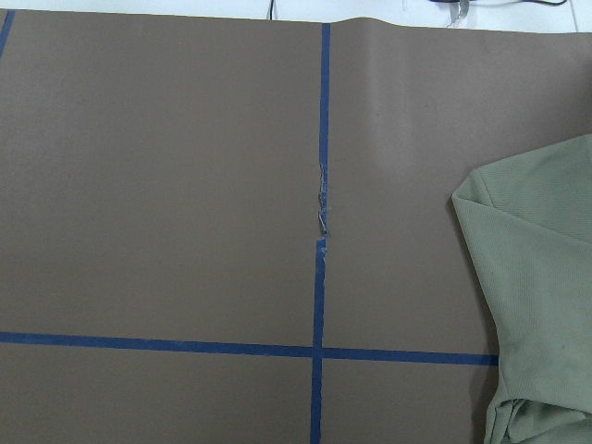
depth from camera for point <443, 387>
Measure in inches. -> 16.0 in, roughly.
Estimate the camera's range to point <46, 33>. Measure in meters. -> The camera is 0.529 m from point <46, 33>.
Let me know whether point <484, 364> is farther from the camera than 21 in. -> Nope.
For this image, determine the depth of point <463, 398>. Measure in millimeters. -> It's roughly 403 mm from the lens.
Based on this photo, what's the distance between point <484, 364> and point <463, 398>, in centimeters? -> Looks like 3.8 cm.
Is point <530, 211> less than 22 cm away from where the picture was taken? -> Nope.
